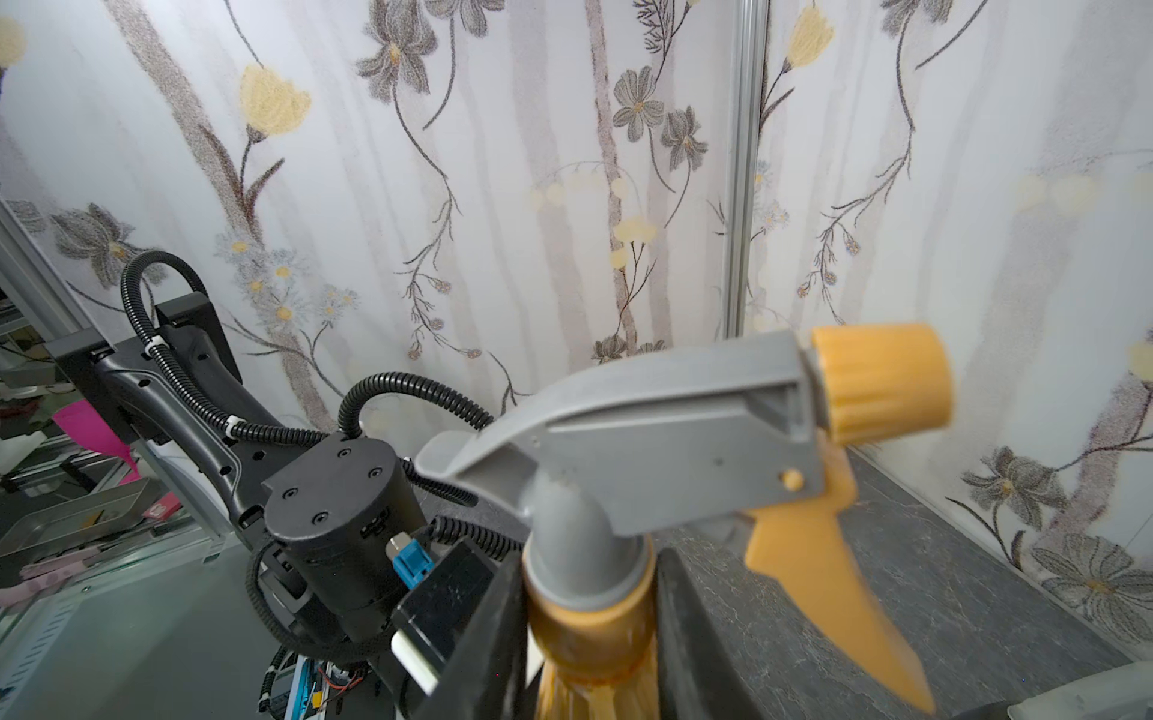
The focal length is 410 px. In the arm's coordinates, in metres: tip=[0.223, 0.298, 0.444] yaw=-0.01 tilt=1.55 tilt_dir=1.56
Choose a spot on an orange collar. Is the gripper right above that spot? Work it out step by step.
Orange collar: pixel (593, 628)
Going straight down, the gripper lands at: (587, 581)
Error right in the image ≈ 0.002 m
Error up in the image ≈ -0.014 m
Image right, in the arm's axes = (cos(yaw), sin(yaw)) = (cos(-0.01), sin(-0.01)) = (1.000, -0.010)
Image up, in the arm's axes = (-sin(yaw), cos(yaw)) = (0.010, 1.000)
Move = error right × image right + error up × image up = 0.002 × (1.000, -0.010) + (-0.014) × (0.010, 1.000) = (0.002, -0.014) m
Goal = tip + move = (0.223, 0.298) + (0.002, -0.014) = (0.225, 0.284) m
Distance to move = √(0.002² + (-0.014)²) = 0.014 m
Lined up (within 0.02 m)? 0.014 < 0.02, so yes
